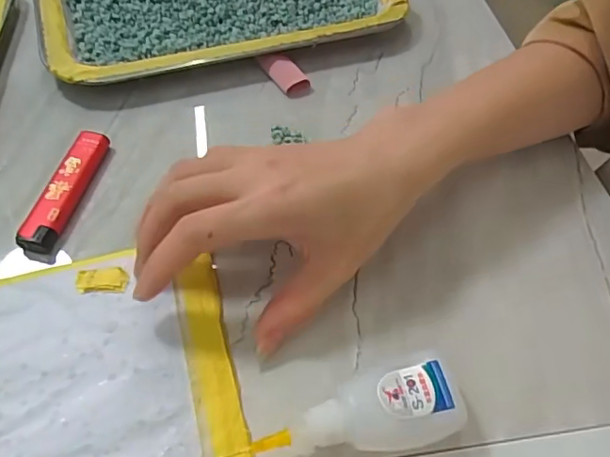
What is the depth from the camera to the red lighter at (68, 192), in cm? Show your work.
Edge pixels: (97, 132), (27, 252)
True size across the view ≈ 7.8 cm
Size in the image = √((97 - 27)² + (252 - 132)²) = 139 px
Focal length ≈ 550 px
Distance = focal length · true size / size in the image = 550 · 7.8 / 139 = 30.9 cm
